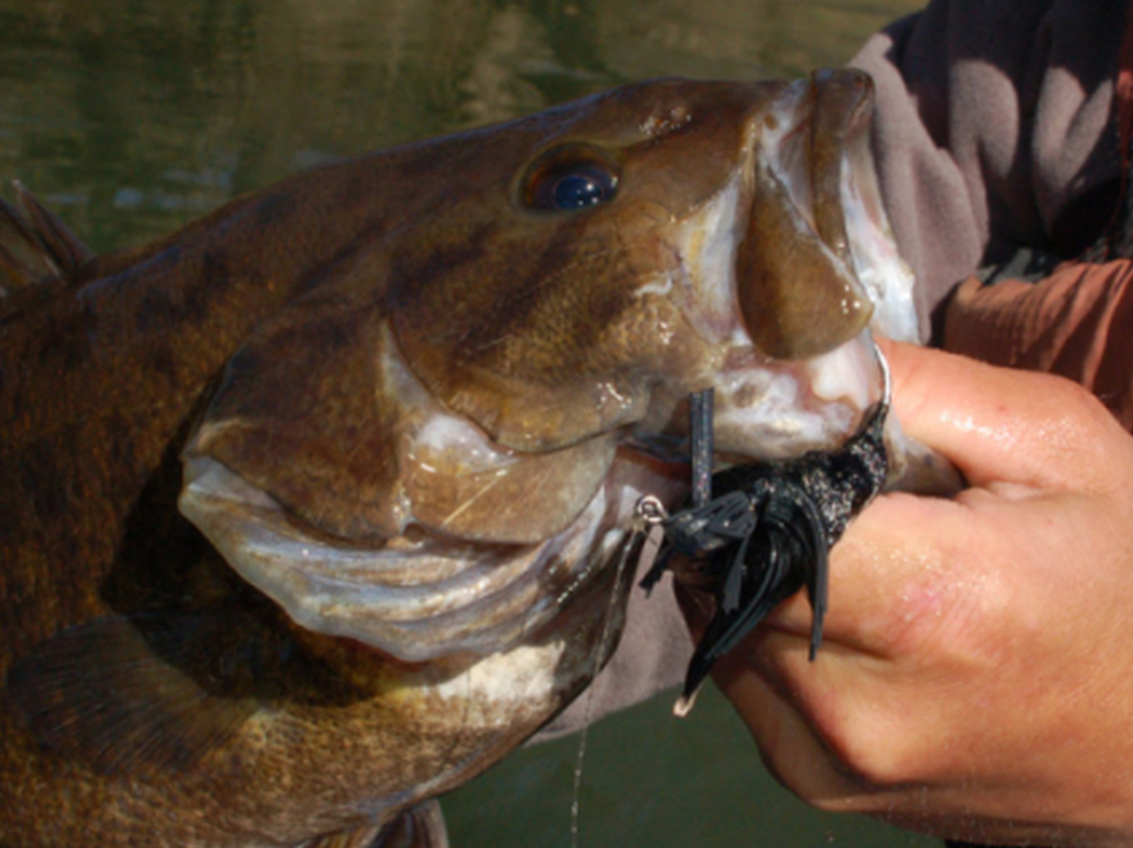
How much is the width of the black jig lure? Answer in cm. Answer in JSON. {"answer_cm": 2.6}
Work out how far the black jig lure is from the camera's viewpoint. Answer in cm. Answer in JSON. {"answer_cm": 18.1}
